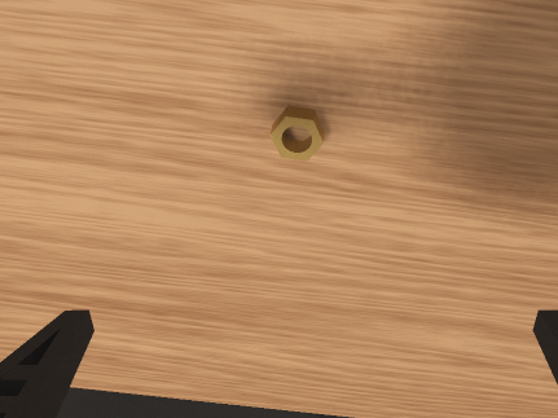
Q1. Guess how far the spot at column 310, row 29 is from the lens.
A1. The spot at column 310, row 29 is at a depth of 0.176 metres.

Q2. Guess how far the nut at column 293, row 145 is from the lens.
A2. The nut at column 293, row 145 is at a depth of 0.196 metres.

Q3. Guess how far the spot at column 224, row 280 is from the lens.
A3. The spot at column 224, row 280 is at a depth of 0.244 metres.

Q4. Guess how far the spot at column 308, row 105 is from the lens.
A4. The spot at column 308, row 105 is at a depth of 0.191 metres.

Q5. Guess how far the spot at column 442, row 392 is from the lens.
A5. The spot at column 442, row 392 is at a depth of 0.275 metres.

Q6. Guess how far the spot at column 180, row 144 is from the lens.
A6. The spot at column 180, row 144 is at a depth of 0.205 metres.

